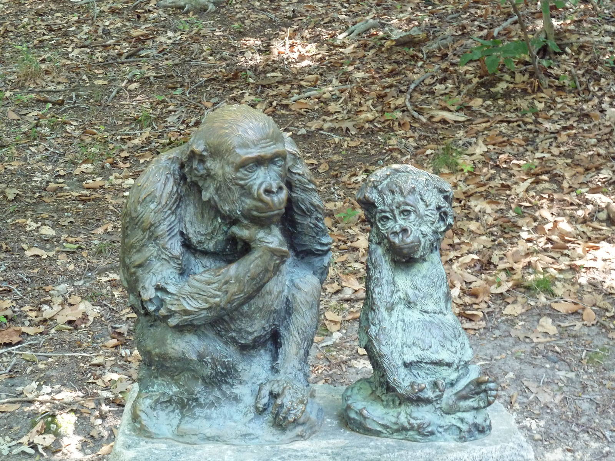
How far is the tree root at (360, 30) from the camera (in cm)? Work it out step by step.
Opposite edges: (336, 39), (378, 20)
True span: about 31.7 cm
Apparent span = sqrt((378 - 336)^2 + (39 - 20)^2) = 46 px
Focal length: about 1280 px
Depth = focal length * true span / apparent span = 1280 * 31.7 / 46 = 882.1 cm
